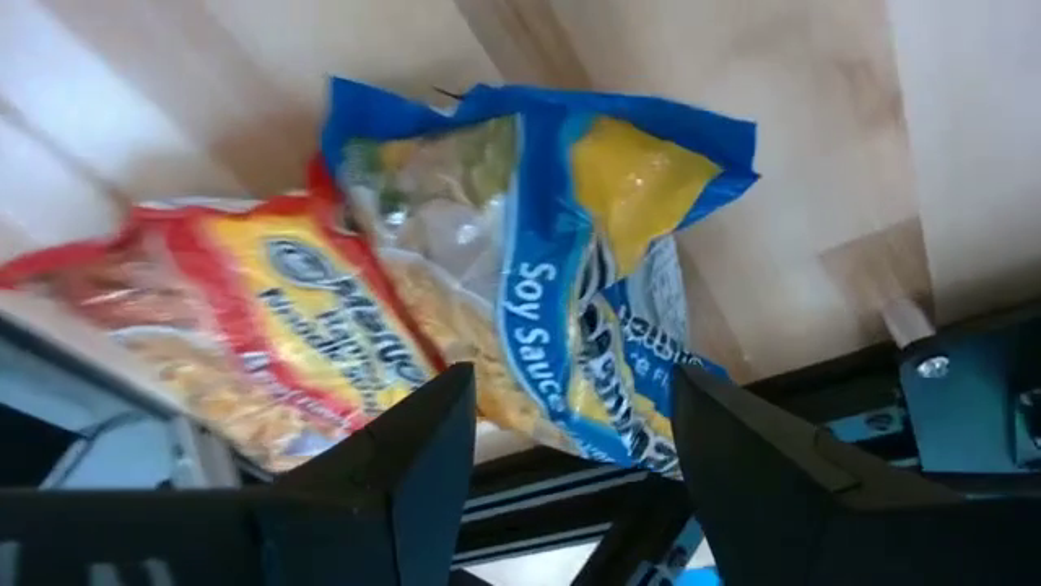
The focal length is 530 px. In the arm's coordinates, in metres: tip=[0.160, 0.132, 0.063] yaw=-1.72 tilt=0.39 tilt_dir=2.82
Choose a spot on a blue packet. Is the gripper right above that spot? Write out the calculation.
Blue packet: pixel (553, 262)
Going straight down, the gripper lands at: (579, 328)
Offset right in the image ≈ -0.007 m
Offset up in the image ≈ 0.016 m
Image right, in the arm's axes = (cos(yaw), sin(yaw)) = (cos(-1.72), sin(-1.72)) = (-0.149, -0.989)
Image up, in the arm's axes = (-sin(yaw), cos(yaw)) = (0.989, -0.149)
Move = offset right × image right + offset up × image up = -0.007 × (-0.149, -0.989) + 0.016 × (0.989, -0.149) = (0.017, 0.005) m
New position = tip + move = (0.160, 0.132) + (0.017, 0.005) = (0.177, 0.137) m
Distance to move = √(0.017² + 0.005²) = 0.018 m
Lined up (within 0.02 m)? 0.018 < 0.02, so yes
